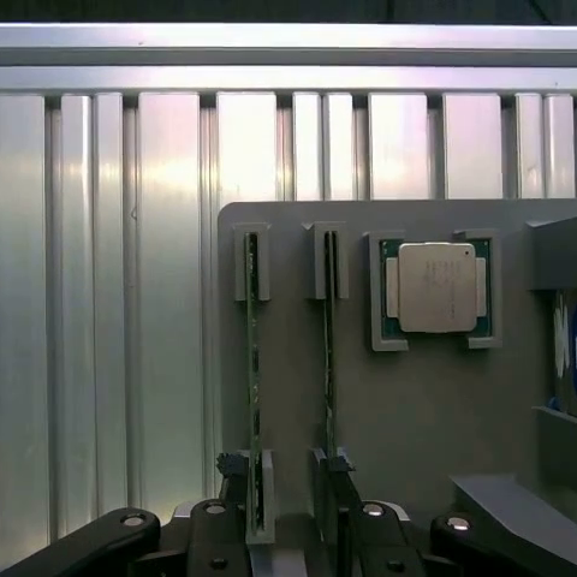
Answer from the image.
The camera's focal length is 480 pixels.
What's the distance to the silver square processor @ (436, 277) from the camera position?
22.6cm
Test: the silver square processor @ (436, 277) width greater than 2cm? True or false?
true
